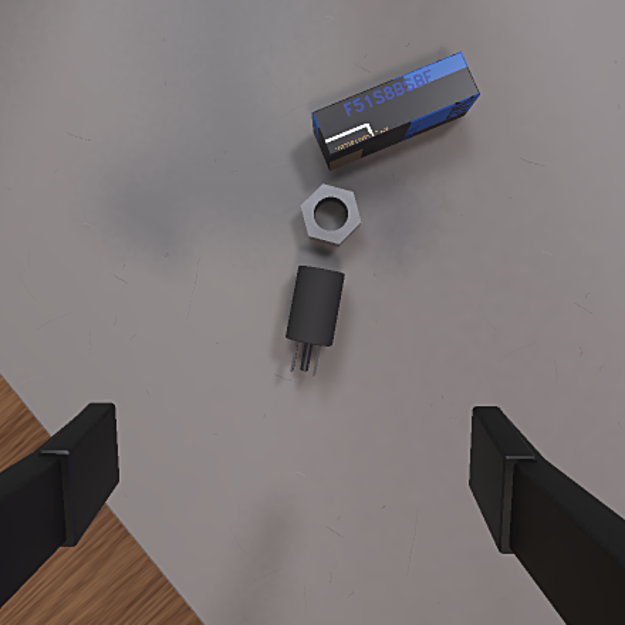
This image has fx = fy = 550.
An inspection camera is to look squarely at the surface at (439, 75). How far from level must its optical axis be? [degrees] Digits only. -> 90
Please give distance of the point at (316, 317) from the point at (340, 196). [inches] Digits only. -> 3
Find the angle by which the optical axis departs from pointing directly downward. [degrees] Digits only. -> 2
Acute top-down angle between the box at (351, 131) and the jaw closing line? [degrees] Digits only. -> 23
